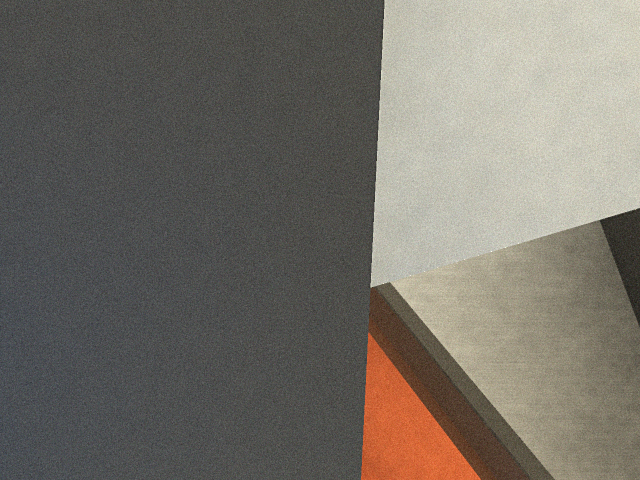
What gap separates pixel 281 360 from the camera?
1.110 feet

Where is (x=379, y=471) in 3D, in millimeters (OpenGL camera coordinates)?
(41, -158, -713)

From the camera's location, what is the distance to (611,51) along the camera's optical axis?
0.362m

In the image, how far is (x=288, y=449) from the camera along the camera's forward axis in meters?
0.365

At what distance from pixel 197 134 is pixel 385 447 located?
1.485 ft

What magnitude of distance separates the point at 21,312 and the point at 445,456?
37.3 cm

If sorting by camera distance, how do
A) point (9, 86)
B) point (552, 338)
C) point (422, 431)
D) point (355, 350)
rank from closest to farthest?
point (9, 86) → point (355, 350) → point (422, 431) → point (552, 338)

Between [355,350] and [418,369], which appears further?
[418,369]

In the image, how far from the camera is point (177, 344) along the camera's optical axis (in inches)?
12.39

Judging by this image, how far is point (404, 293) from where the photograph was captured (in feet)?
2.980

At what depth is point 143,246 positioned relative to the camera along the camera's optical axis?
28.9 cm

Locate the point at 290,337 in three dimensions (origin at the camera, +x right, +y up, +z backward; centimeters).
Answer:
(-0.9, -3.1, -33.4)

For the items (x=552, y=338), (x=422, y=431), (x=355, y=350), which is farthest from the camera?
(x=552, y=338)

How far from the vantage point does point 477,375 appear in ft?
2.713

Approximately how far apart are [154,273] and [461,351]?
582mm

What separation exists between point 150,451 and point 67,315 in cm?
6.7

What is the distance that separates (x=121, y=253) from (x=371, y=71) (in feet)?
0.281

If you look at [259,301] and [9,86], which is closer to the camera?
[9,86]

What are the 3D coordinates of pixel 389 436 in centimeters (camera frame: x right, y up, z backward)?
(4.5, -12.8, -67.9)

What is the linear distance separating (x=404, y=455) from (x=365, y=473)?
6.7 centimetres

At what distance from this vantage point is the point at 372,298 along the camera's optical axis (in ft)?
2.192

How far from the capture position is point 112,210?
0.278 meters

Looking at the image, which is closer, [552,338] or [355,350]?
[355,350]
